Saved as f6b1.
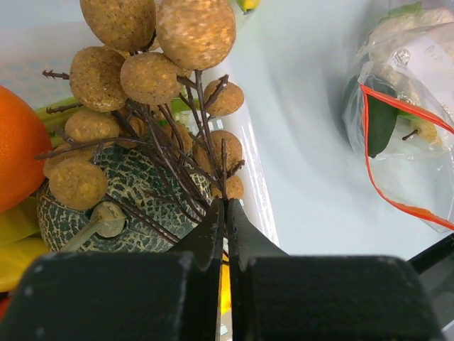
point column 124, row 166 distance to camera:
15.9cm
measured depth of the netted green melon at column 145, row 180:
16.0cm
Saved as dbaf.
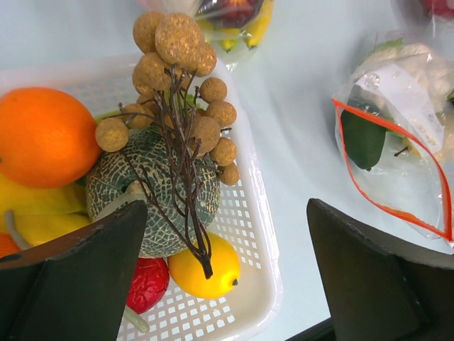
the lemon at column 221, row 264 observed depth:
26.3cm
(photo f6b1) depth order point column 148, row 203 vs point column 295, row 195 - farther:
point column 295, row 195
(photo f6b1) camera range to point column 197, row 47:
10.6cm
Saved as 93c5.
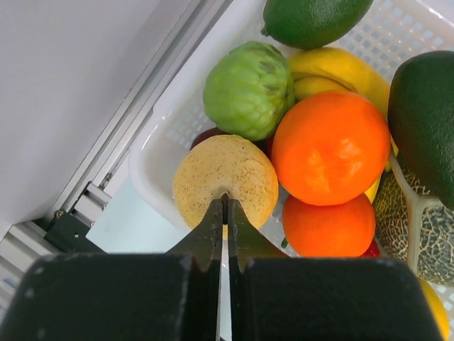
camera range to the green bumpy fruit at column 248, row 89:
19.4cm
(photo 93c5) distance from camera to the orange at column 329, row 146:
17.9cm
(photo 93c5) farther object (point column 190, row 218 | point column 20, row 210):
point column 20, row 210
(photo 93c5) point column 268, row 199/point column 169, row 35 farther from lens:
point column 169, row 35
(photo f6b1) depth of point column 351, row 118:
32.5cm
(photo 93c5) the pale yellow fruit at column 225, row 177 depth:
15.4cm
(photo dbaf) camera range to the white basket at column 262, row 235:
25.2cm
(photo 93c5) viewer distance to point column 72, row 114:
29.9cm
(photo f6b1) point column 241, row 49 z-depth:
29.6cm
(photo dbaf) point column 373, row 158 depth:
37.3cm
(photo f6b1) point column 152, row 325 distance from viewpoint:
2.9cm
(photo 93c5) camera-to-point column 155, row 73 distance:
35.6cm
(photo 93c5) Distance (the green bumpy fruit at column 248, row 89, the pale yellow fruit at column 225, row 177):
7.3cm
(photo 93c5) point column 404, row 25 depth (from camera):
22.9cm
